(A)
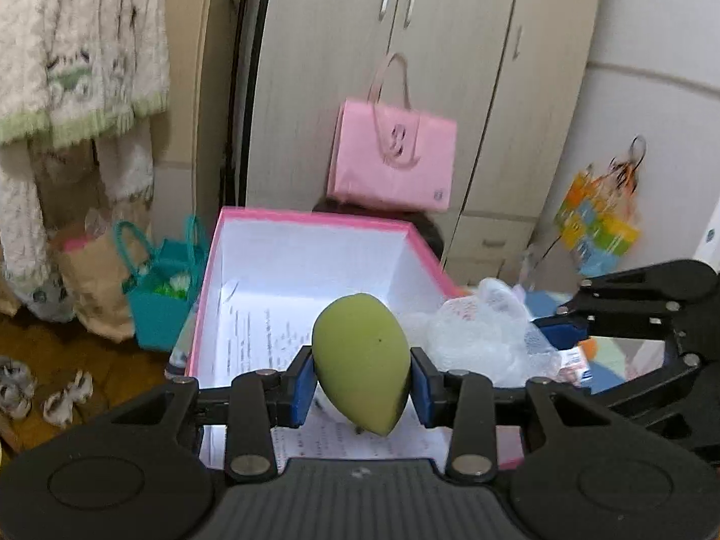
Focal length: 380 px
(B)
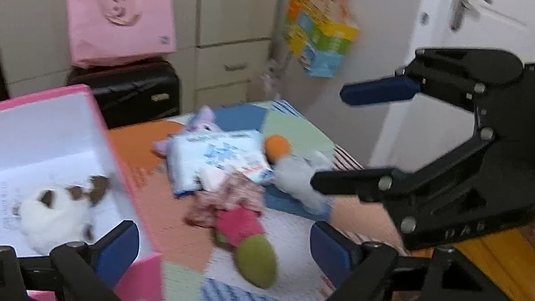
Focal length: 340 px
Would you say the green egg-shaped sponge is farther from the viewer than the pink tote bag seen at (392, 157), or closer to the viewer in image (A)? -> closer
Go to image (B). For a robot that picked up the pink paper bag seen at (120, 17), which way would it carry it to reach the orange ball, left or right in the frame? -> right
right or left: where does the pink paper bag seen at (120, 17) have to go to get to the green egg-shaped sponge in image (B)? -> right
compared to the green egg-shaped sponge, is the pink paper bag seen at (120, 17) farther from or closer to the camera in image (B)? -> farther
